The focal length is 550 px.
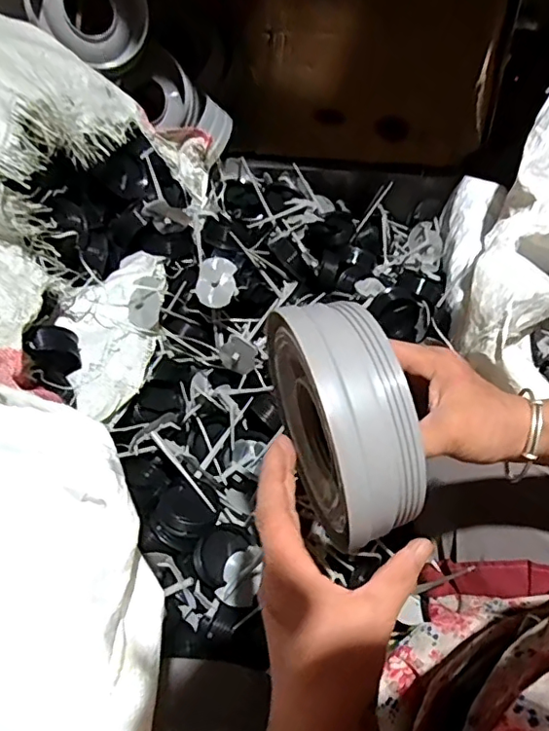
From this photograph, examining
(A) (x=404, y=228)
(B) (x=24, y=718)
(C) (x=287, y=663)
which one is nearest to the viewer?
(C) (x=287, y=663)

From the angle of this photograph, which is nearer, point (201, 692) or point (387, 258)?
point (201, 692)

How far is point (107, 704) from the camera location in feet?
0.978

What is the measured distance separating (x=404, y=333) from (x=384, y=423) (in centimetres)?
50.7

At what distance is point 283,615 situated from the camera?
26.7cm

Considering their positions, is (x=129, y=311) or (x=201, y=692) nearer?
(x=201, y=692)

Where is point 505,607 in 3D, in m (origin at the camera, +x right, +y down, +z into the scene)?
(0.205, 0.215, 0.448)

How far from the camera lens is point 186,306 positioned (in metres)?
0.753

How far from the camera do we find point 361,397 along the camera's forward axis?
0.948ft

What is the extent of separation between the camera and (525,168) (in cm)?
73.8

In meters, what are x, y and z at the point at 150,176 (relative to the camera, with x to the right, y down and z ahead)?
(-0.168, -0.256, 0.809)

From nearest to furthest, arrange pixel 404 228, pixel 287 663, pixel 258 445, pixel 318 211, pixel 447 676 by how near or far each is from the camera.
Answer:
pixel 287 663 < pixel 447 676 < pixel 258 445 < pixel 318 211 < pixel 404 228

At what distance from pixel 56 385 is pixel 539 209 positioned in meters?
0.624

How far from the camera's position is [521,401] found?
0.339 meters

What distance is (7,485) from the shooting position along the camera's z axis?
1.227 ft

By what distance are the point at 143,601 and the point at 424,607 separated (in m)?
0.321

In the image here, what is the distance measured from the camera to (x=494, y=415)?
326 millimetres

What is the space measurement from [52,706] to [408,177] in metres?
0.906

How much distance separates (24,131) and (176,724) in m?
0.569

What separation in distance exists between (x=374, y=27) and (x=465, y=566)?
0.938m

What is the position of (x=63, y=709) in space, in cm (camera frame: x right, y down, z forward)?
(-12.3, 20.2, 31.2)

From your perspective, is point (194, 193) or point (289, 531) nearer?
point (289, 531)

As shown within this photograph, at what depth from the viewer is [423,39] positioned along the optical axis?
0.993 m
